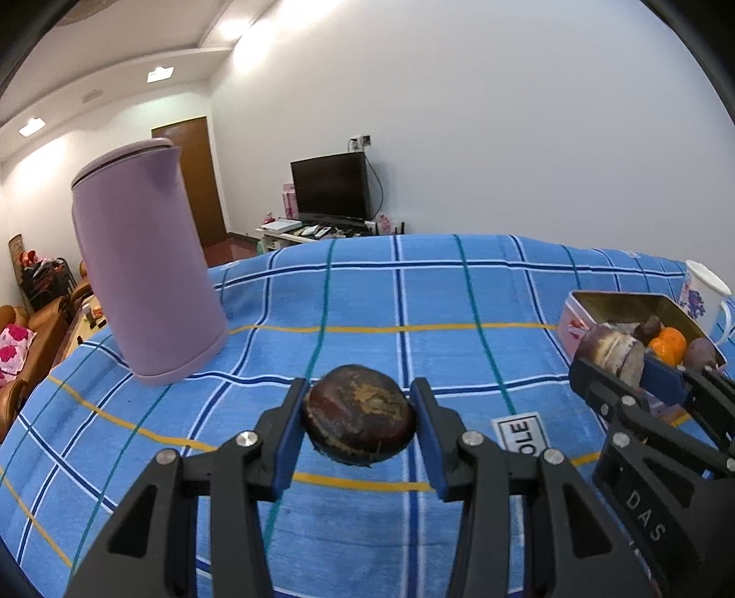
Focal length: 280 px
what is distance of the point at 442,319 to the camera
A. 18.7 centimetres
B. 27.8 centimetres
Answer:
B. 27.8 centimetres
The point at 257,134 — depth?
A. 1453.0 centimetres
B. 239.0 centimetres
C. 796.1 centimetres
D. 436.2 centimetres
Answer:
B. 239.0 centimetres
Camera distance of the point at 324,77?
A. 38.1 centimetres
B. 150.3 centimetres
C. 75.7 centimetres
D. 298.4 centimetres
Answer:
B. 150.3 centimetres
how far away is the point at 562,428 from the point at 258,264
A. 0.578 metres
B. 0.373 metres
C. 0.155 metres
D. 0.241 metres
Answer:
B. 0.373 metres
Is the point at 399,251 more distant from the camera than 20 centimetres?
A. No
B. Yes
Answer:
B. Yes
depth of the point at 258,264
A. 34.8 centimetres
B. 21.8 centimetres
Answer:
A. 34.8 centimetres
